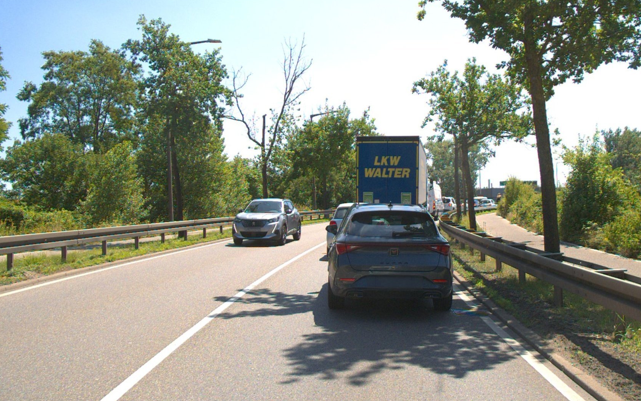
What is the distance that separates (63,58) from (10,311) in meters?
43.2

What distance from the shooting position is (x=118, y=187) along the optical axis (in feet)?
106

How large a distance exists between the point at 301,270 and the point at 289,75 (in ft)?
75.7

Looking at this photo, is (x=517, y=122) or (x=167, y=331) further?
(x=517, y=122)

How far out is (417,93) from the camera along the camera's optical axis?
20.3 meters

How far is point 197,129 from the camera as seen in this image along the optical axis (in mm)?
24233

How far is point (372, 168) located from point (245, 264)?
38.0 feet

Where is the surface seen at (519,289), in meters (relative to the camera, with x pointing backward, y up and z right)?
(-9.42, -1.31, 3.05)

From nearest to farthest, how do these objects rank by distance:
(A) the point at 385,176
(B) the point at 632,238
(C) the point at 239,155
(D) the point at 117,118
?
(B) the point at 632,238 < (A) the point at 385,176 < (C) the point at 239,155 < (D) the point at 117,118

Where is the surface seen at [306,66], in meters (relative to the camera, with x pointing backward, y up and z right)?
(-34.71, 7.21, -0.80)

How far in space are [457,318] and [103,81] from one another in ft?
149

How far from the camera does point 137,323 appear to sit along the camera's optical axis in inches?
301

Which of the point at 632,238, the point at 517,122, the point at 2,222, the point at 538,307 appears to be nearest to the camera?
the point at 538,307

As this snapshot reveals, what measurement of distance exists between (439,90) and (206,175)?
20.3 metres

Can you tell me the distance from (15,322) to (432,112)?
16.0 m

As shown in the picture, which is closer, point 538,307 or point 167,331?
point 167,331

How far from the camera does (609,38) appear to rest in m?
10.7

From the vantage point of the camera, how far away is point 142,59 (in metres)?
22.9

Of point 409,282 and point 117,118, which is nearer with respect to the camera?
point 409,282

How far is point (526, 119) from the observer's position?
71.0 ft

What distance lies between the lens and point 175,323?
7.63 meters

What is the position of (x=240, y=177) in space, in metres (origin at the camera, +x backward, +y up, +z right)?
(-48.74, 1.74, -6.28)

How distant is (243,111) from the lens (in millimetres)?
33600
